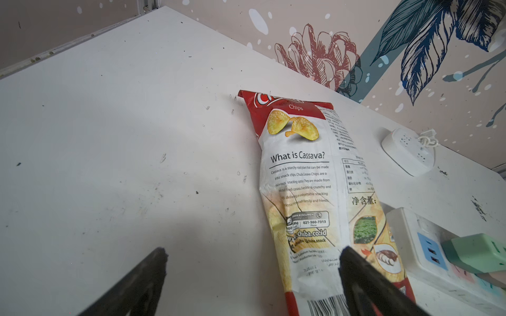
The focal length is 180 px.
<question>If an object at the centre and the white power strip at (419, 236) were listed from right to left, would the white power strip be listed before or after the centre object?</question>
<answer>before</answer>
<question>To retreat from the white power strip, should a gripper at the image's centre head left or right in the picture?</question>
<answer>left</answer>
<question>If a robot cleared objects in order of distance from the camera, nearest first, would the white power strip be cleared before the white square socket block at (401, 145)?</question>
<answer>yes</answer>
<question>Someone says the white power strip is nearer to the camera than the white square socket block at (401, 145). Are they right?</question>
<answer>yes</answer>
